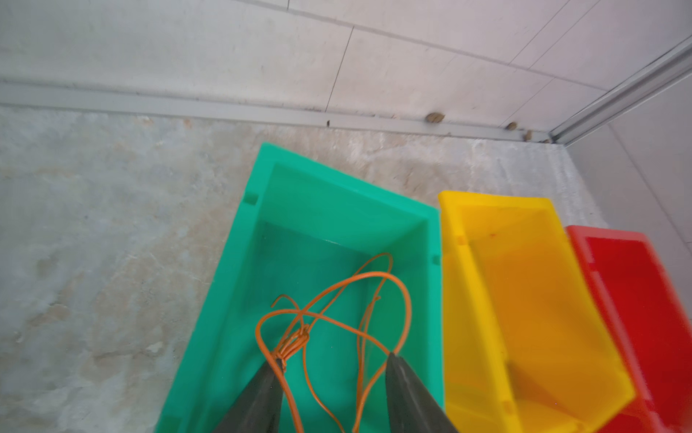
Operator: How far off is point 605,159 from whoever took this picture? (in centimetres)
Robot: 42.5 centimeters.
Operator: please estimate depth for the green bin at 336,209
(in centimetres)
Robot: 16.8 centimeters.
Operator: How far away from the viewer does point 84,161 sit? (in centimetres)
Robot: 16.4 centimeters.
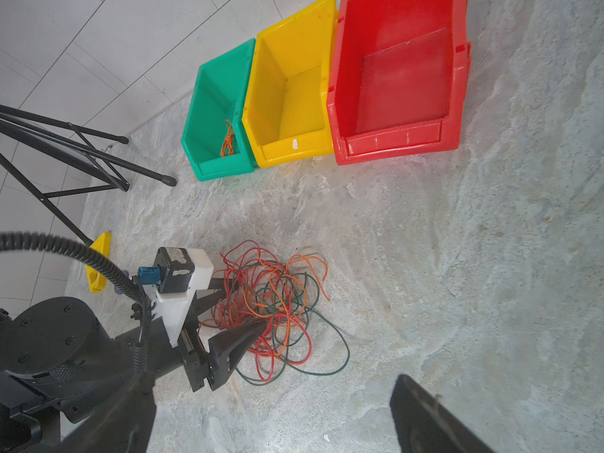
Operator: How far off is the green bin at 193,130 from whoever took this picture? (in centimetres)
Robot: 41.5 centimeters.
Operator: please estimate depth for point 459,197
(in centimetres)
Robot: 28.5 centimeters.
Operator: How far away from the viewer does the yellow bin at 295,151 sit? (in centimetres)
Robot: 35.1 centimeters.
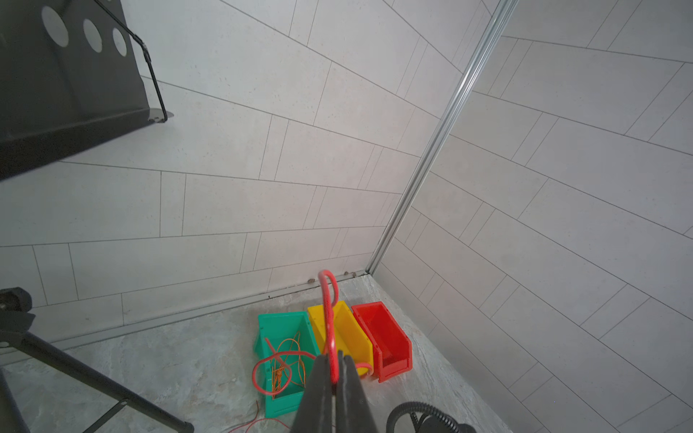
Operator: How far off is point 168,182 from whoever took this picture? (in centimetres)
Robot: 42.5 centimeters.
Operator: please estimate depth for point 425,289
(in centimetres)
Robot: 84.4 centimeters.
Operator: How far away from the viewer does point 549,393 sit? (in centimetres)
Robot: 60.7 centimeters.
